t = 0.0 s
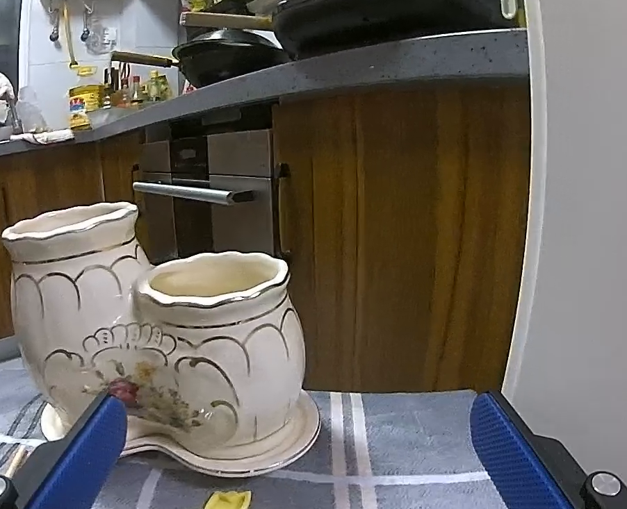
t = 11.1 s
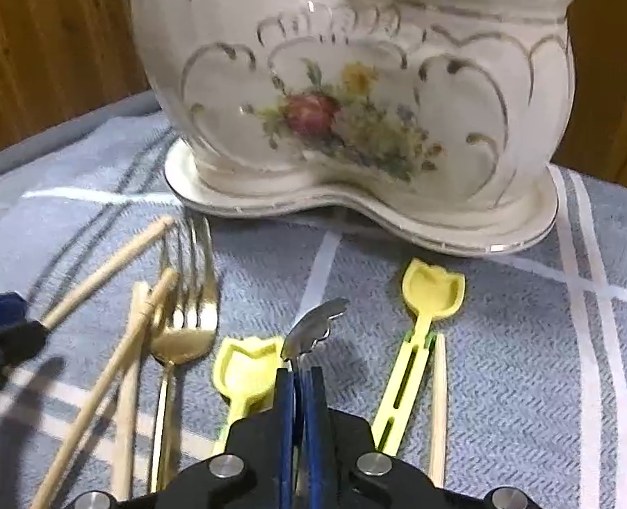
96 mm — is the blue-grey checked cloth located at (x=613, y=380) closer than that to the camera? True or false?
False.
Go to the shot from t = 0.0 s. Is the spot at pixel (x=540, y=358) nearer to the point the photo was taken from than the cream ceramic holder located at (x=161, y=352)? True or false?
False.
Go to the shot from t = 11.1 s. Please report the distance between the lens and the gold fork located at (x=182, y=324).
162 mm.
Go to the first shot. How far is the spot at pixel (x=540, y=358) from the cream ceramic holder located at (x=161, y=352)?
246 mm.
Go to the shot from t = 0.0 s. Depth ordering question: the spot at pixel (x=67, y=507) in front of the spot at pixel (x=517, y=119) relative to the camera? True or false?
True.
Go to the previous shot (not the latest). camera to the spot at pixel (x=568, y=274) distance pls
242 mm.
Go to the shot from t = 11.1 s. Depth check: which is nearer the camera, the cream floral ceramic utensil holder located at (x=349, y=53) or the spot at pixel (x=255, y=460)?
The spot at pixel (x=255, y=460).
